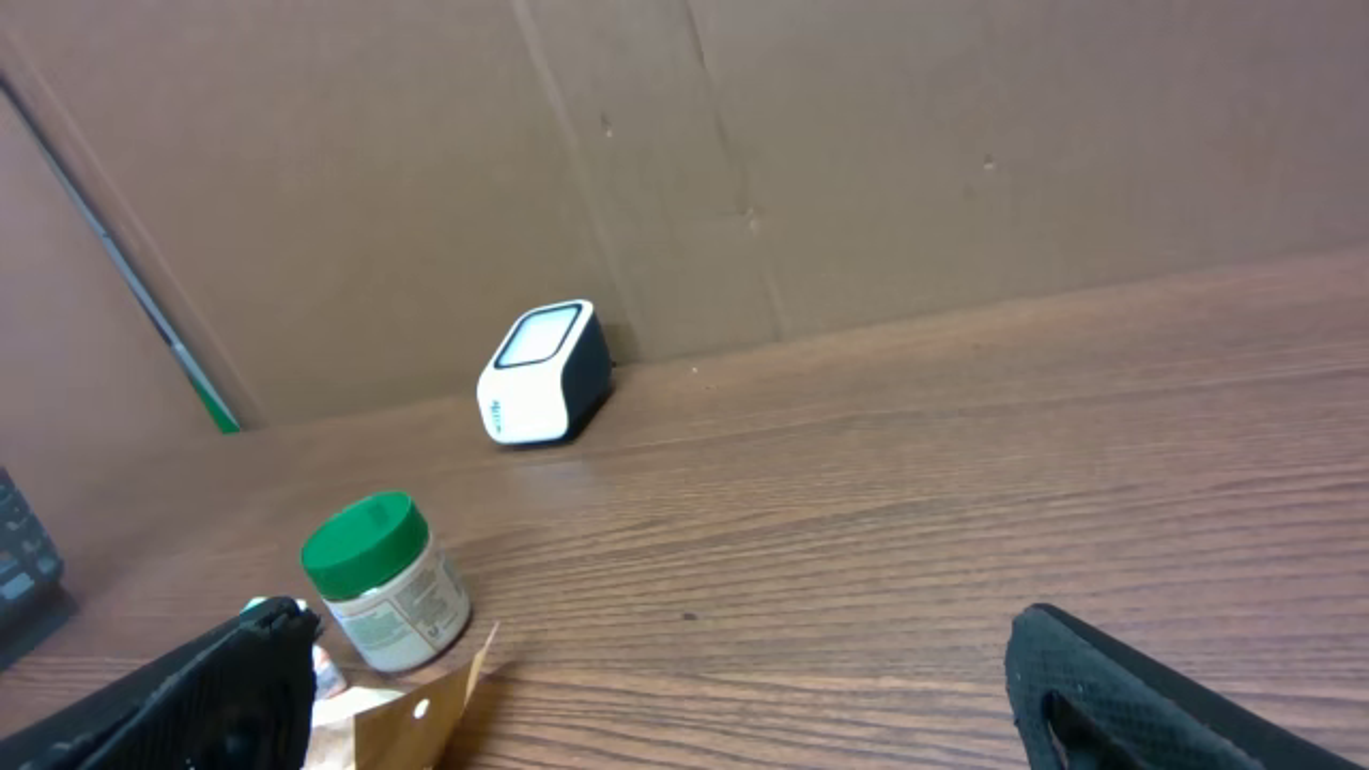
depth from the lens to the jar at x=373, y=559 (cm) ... 36.5
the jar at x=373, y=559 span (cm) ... 9.9
